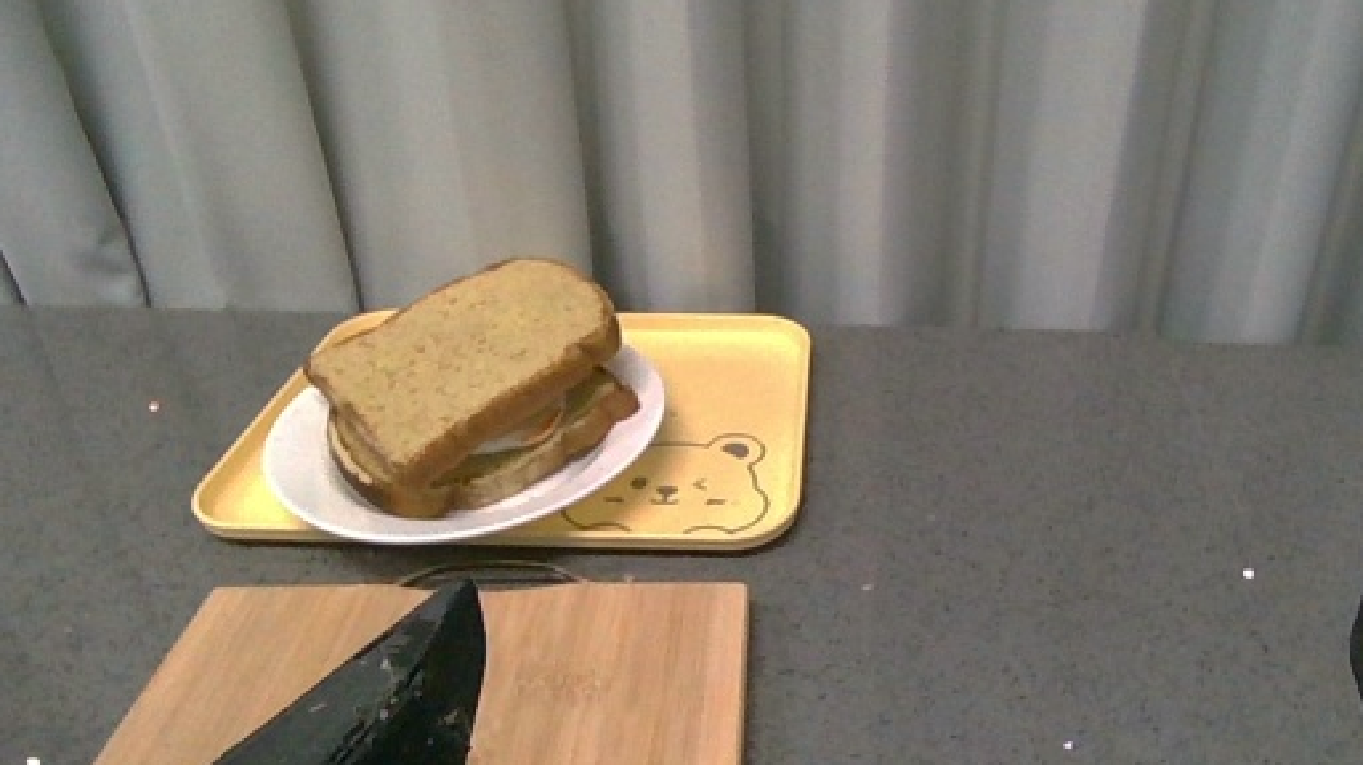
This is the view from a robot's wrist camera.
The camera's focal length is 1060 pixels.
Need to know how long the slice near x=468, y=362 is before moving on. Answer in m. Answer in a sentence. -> End to end, the slice near x=468, y=362 spans about 0.145 m.
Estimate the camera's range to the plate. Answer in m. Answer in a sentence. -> The depth at the plate is 0.527 m.
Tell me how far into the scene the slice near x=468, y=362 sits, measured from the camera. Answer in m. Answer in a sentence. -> In camera coordinates, the slice near x=468, y=362 has a depth of 0.519 m.
